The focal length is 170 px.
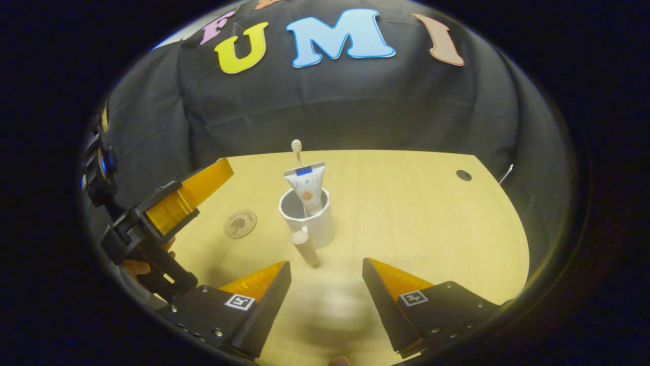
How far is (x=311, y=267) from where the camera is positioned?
0.245m

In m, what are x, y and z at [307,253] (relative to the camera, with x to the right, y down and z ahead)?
(-0.024, 0.099, 0.199)

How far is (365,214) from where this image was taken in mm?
325

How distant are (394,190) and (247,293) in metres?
0.372

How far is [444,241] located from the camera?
0.233 m

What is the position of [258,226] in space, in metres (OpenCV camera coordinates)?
(-0.149, 0.100, 0.330)

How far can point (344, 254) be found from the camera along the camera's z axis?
10.18 inches

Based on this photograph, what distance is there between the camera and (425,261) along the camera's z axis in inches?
8.46

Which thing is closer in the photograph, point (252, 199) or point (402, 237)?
point (402, 237)

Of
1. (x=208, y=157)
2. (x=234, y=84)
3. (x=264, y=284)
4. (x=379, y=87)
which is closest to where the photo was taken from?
(x=264, y=284)

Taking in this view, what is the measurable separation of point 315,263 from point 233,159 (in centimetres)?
64.7

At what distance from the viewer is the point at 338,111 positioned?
1.647 ft

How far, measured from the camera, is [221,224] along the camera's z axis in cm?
33.9

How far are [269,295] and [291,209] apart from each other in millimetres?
191

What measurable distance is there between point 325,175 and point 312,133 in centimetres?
23.4

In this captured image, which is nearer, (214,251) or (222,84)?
(214,251)

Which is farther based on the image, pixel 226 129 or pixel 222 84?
pixel 226 129

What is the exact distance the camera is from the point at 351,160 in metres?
0.509

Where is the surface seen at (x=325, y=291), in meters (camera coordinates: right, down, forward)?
(-0.001, 0.183, 0.206)

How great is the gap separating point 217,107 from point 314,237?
0.809 m

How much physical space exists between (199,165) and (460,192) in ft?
4.078

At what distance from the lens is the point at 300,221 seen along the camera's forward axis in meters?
0.210

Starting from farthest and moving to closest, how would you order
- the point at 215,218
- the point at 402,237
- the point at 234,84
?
the point at 234,84, the point at 215,218, the point at 402,237
